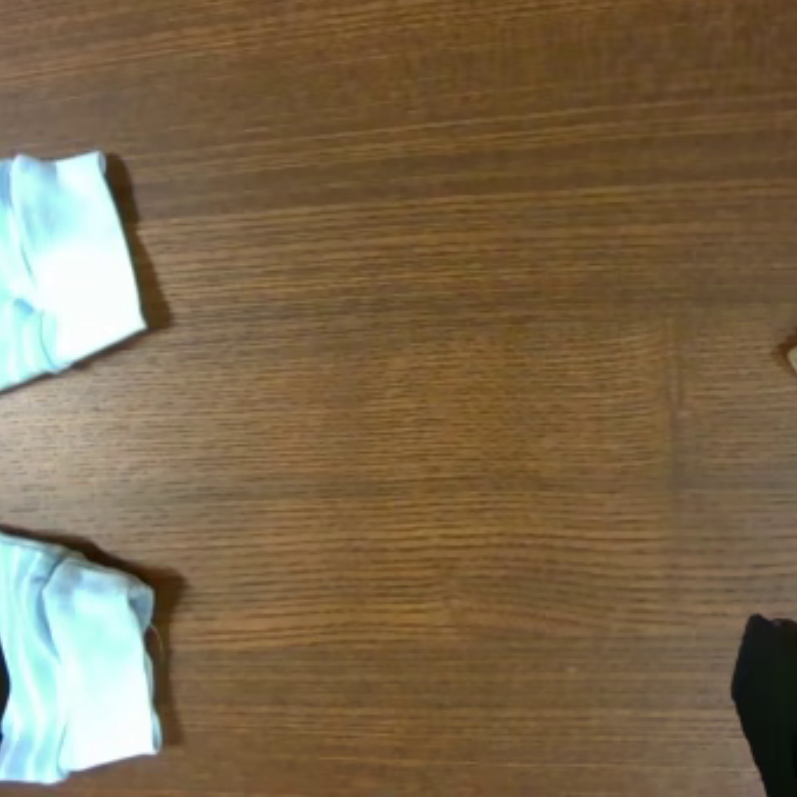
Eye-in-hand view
Query: Which of the image's two halves, left or right, should you print if you want the white cuff at (62, 198) out of the print?
a. right b. left
Result: a
Query: If the picture stays fixed, which way must the frame move to put the white cuff at (62, 198) in the centre, left or right?
a. left b. right
Result: a
